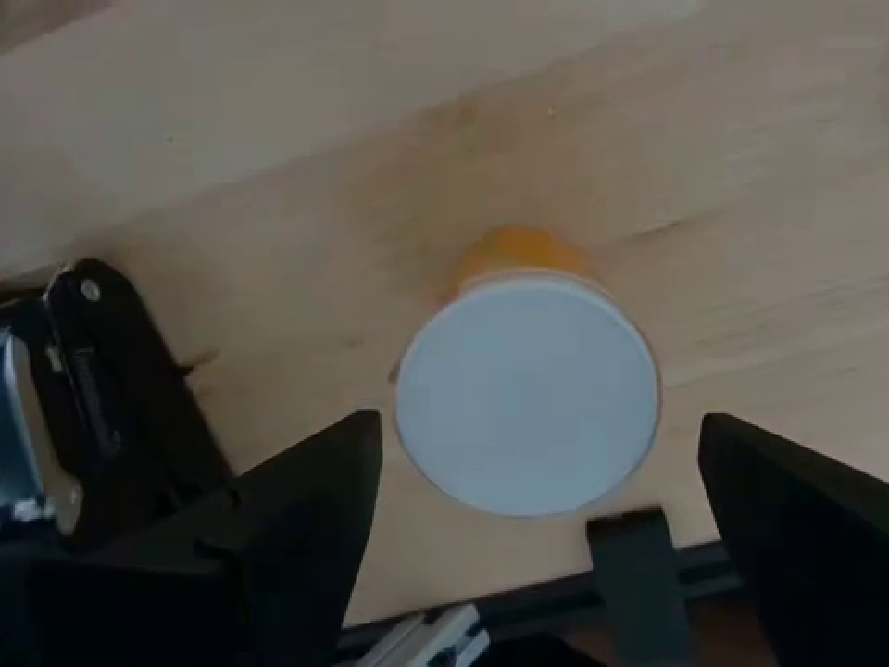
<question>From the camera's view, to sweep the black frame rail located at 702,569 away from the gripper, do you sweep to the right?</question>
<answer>yes</answer>
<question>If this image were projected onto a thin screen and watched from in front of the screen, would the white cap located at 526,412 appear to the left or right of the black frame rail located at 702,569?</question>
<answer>left</answer>
